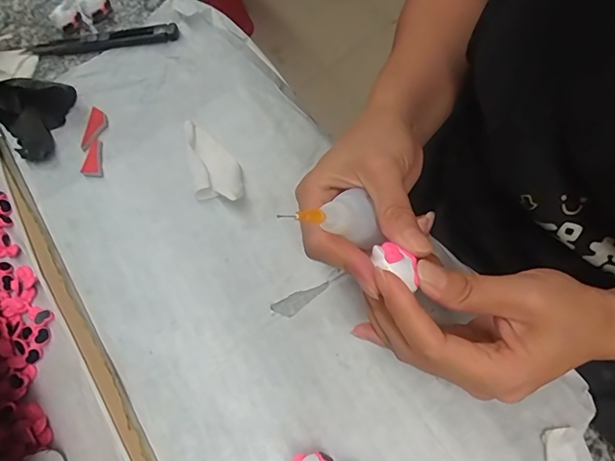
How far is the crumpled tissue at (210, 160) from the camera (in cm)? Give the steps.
Endpoints: (189, 120), (200, 200)
True size ≈ 6.0 cm
Size in the image = √((200 - 189)² + (200 - 120)²) = 81 px
Focal length ≈ 440 px
Distance from the camera = focal length × true size / size in the image = 440 × 6.0 / 81 = 32.6 cm
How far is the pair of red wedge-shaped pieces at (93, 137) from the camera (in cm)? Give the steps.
Endpoints: (97, 107), (89, 176)
True size ≈ 5.6 cm
Size in the image = √((97 - 89)² + (176 - 107)²) = 69 px
Distance from the camera = focal length × true size / size in the image = 440 × 5.6 / 69 = 35.7 cm
